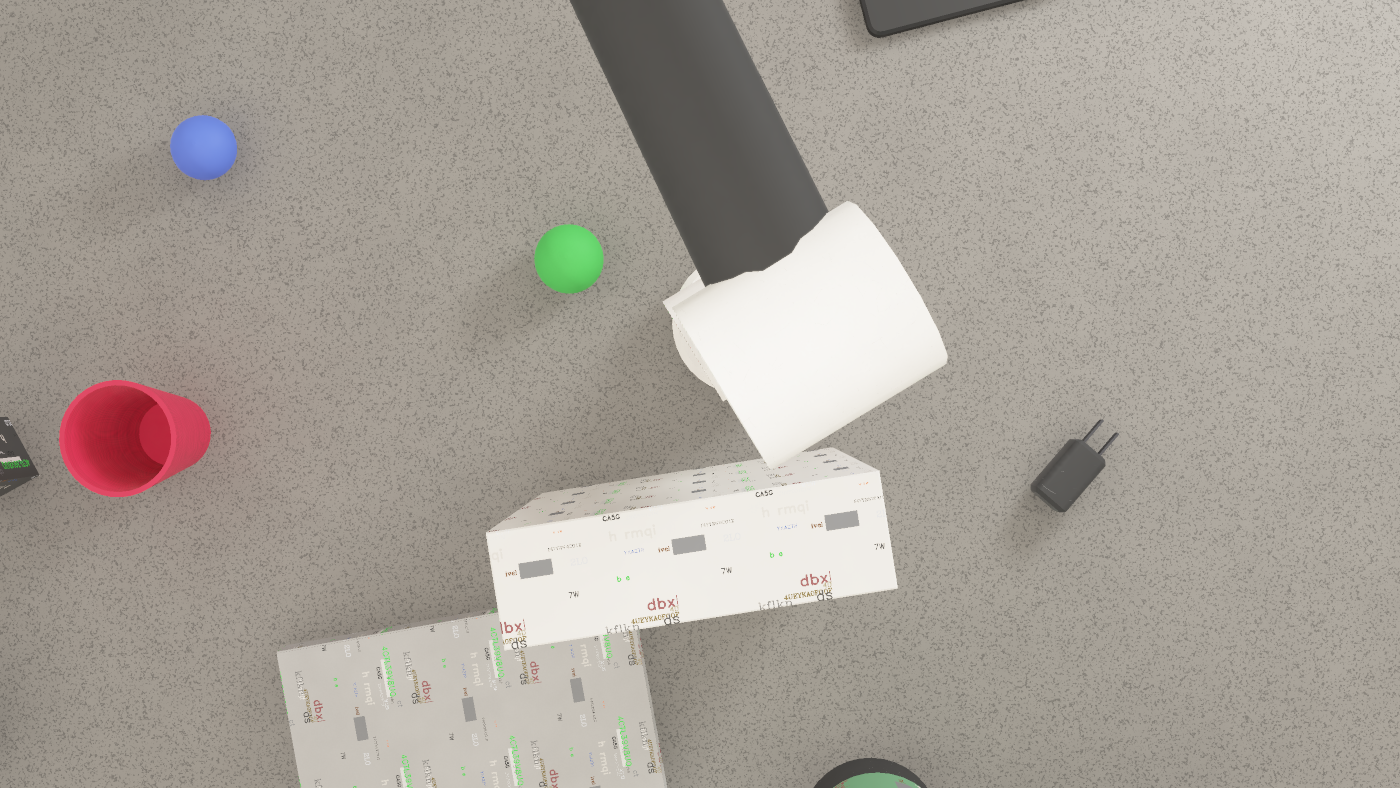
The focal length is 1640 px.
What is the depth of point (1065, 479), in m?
1.015
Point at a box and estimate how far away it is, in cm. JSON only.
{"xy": [690, 547], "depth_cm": 76.6}
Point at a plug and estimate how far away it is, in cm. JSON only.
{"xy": [1070, 472], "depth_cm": 101.5}
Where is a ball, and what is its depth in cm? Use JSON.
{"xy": [203, 147], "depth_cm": 100.0}
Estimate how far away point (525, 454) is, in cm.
104.1
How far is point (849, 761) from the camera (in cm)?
104.1
